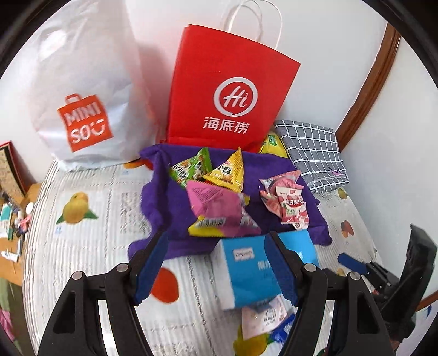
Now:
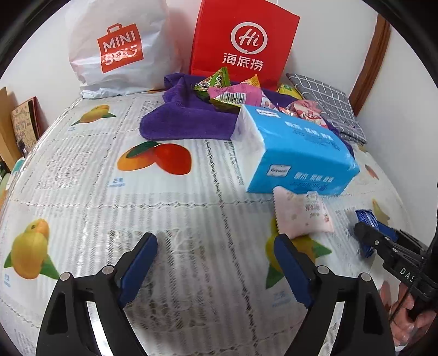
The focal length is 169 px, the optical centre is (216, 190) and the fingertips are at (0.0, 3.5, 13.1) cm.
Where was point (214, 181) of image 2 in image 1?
[198, 304]
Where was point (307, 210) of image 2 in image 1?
[265, 321]
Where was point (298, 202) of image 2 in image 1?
[258, 318]
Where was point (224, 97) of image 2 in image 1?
[203, 223]
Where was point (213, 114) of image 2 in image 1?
[193, 243]
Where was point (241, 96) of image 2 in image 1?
[220, 221]
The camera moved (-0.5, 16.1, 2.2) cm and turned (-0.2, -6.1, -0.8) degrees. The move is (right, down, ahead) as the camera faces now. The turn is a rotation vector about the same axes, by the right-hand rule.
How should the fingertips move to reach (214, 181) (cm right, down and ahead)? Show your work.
Match in image 1: (198, 304)
Lens distortion: too large to triangulate
Estimated depth ≈ 16.7 cm
Right of the camera = (x - centre x) * depth / focal length = (214 - 216) * 16.7 / 169 = -0.2 cm
Down from the camera = (y - centre y) * depth / focal length = (181 - 190) * 16.7 / 169 = -0.9 cm
From the fingertips = (right, down, depth) - fingertips = (-0.2, -0.9, 16.7) - (0.0, 3.5, 13.1) = (-0.2, -4.4, 3.6) cm
Between the fingers? no
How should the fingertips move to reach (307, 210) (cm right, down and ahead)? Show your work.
Match in image 1: (265, 321)
Lens distortion: too large to triangulate
Estimated depth ≈ 14.3 cm
Right of the camera ≈ 8.8 cm
Down from the camera ≈ 1.9 cm
From the fingertips = (right, down, depth) - fingertips = (8.8, 1.9, 14.3) - (0.0, 3.5, 13.1) = (8.8, -1.6, 1.2) cm
Between the fingers? no
